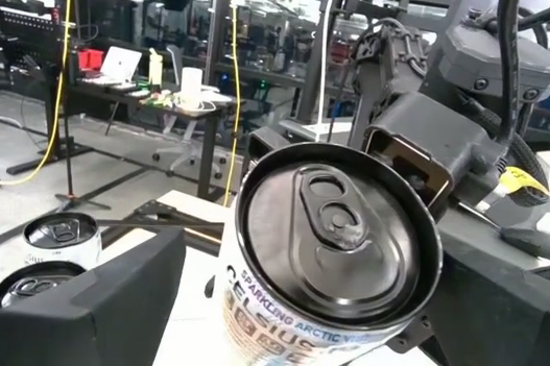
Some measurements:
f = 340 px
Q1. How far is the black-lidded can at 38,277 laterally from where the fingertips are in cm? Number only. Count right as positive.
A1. -15.9

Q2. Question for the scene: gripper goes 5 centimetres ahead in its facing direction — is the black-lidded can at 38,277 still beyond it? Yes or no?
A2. yes

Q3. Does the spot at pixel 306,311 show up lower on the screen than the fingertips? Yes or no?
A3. yes

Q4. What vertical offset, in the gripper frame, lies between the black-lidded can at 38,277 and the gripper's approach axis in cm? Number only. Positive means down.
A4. 8.2

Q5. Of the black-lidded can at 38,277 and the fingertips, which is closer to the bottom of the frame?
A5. the black-lidded can at 38,277

